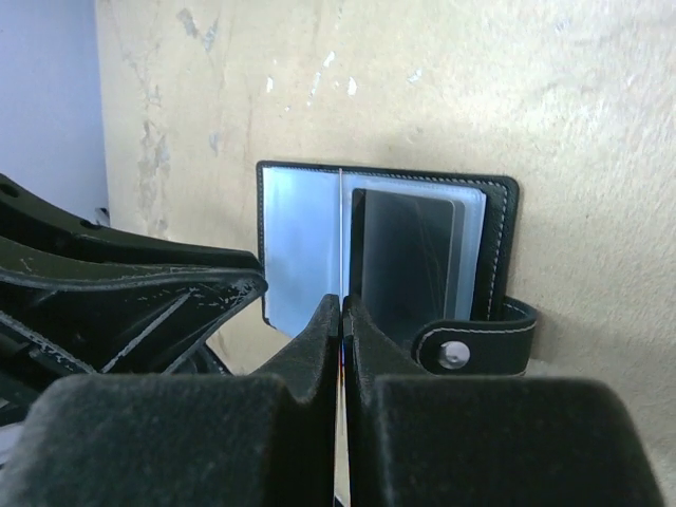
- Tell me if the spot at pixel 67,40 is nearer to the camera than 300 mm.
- No.
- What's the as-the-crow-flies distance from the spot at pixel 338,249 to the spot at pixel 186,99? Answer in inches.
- 8.6 in.
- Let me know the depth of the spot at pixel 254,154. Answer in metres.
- 0.263 m.
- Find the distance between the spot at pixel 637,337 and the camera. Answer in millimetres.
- 118 mm.
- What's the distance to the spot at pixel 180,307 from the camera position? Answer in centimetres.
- 19.2 cm.
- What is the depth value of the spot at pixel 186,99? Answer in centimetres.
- 33.1 cm.
